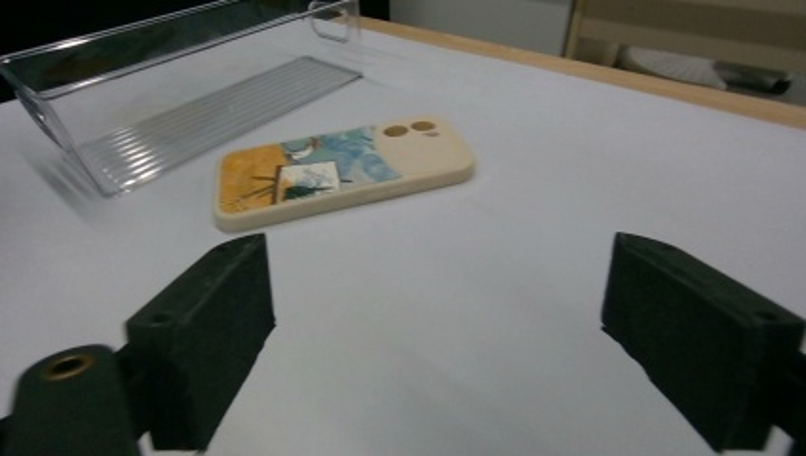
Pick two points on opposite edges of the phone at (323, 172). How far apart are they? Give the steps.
Actual span ≈ 16.6 cm
Edges: (216, 195), (463, 142)
Apparent span = √((463 − 216)² + (195 − 142)²) = 253 px
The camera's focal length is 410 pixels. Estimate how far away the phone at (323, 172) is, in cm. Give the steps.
Distance = focal length × actual span ÷ apparent span = 410 × 16.6 ÷ 253 = 26.9 cm
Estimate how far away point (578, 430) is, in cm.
15.4
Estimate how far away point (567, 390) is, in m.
0.166
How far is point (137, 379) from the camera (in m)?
0.062
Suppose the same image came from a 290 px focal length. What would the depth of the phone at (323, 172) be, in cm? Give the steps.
Distance = focal length × actual span ÷ apparent span = 290 × 16.6 ÷ 253 = 19.0 cm
